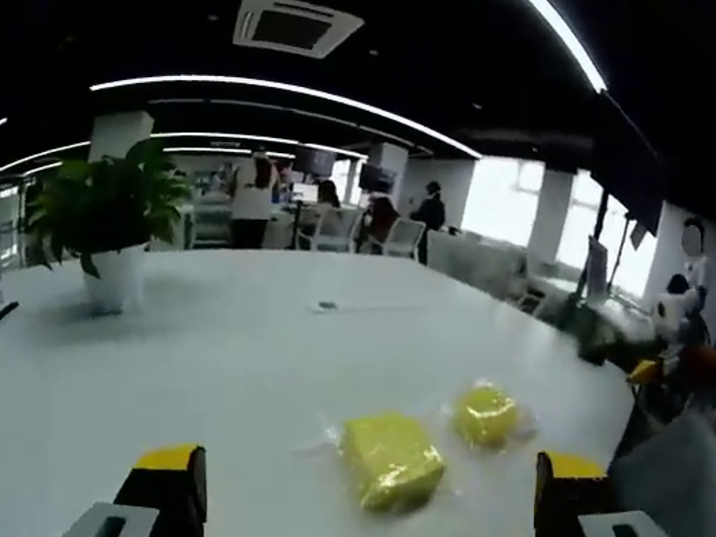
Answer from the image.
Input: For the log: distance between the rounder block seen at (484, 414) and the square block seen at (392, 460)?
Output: 0.145 m
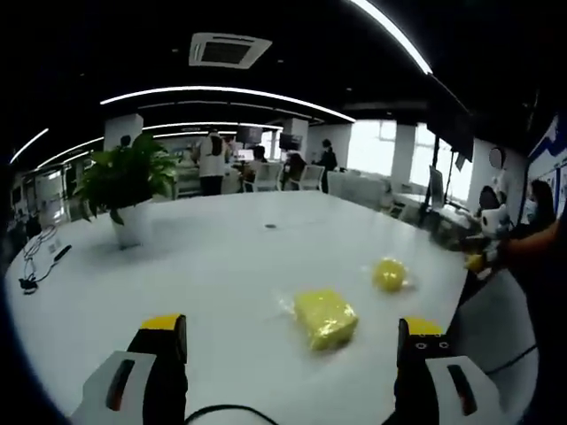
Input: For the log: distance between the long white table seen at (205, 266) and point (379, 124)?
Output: 5.654 m
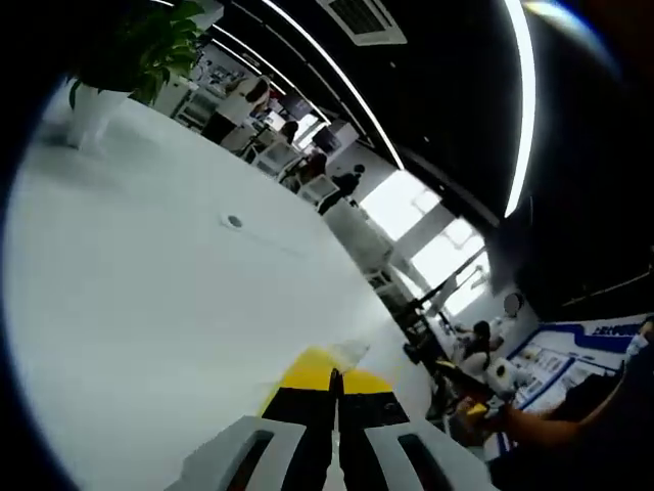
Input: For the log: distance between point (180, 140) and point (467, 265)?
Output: 1.336 m
